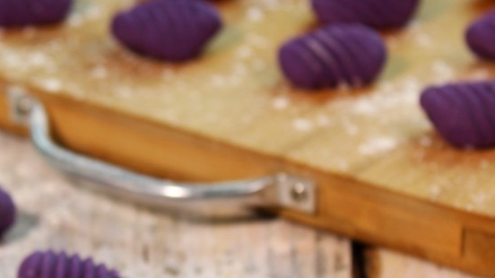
[request] How long would a straight line from the metal handle located at (159, 187) to point (137, 259) be?
[reply] Approximately 21 mm.
[request] Length of the straight line joining point (171, 139) and point (190, 103)?
[reply] ~15 mm
[request] Along the viewing direction, how far away is the metal handle located at (159, 187)?
[reply] I'd estimate 602 mm.
[request] How far from the camera would you say point (385, 221) is?
[reply] 583 mm from the camera.
[request] quick q: point (171, 139) under 900 mm from the cam? Yes or no?
[reply] Yes
[request] how far away is point (137, 259) from the camera in this shot
[reply] Around 596 mm.
